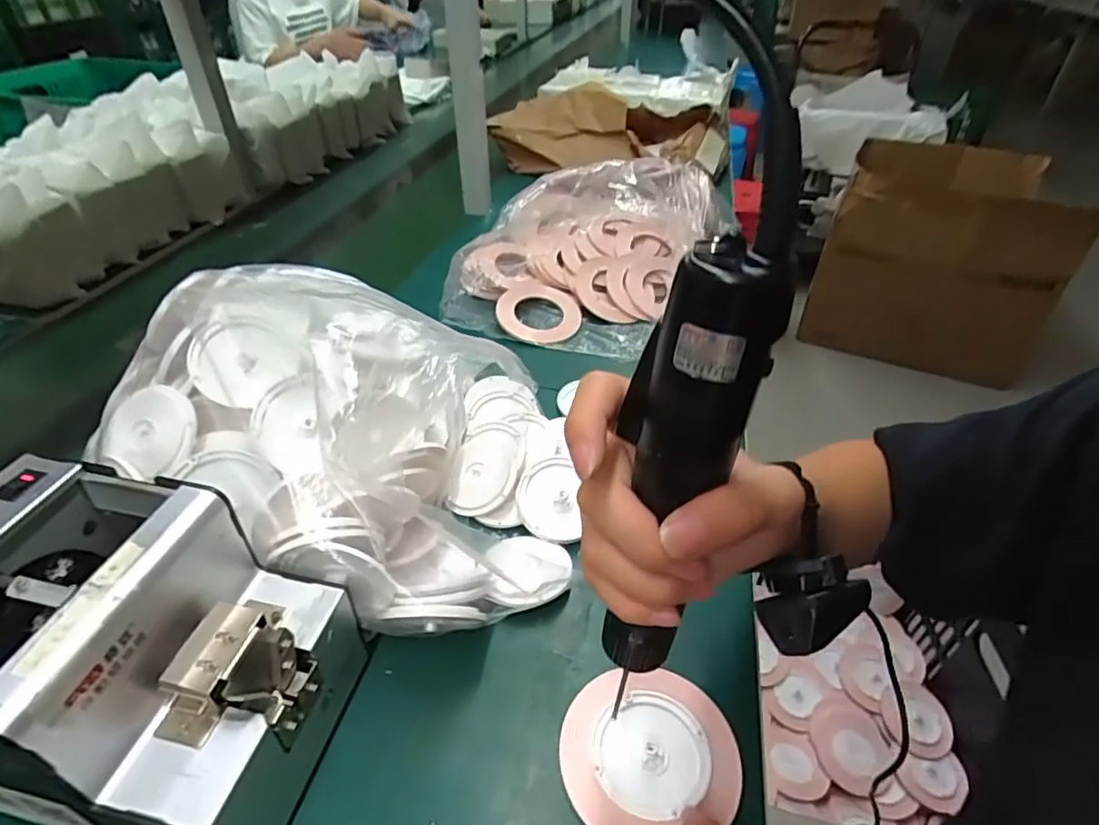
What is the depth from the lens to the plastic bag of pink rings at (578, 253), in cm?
76.9
